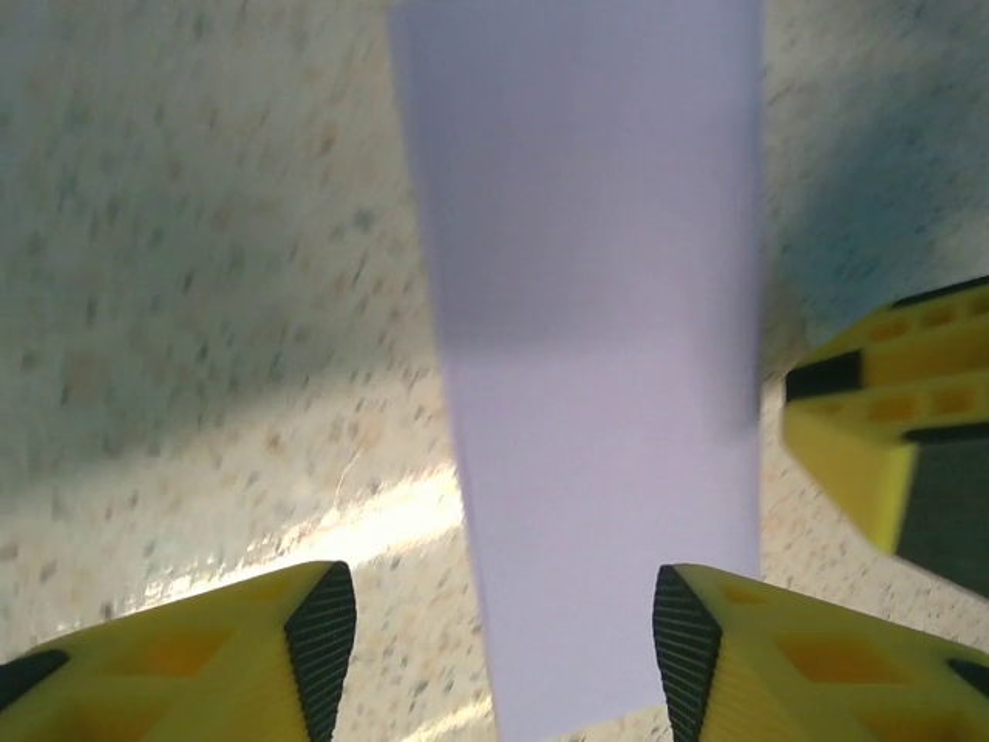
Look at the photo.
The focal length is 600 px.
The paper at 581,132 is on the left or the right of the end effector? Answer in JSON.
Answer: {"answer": "right"}
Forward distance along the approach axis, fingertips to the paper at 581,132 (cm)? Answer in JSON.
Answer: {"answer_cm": 9.0}
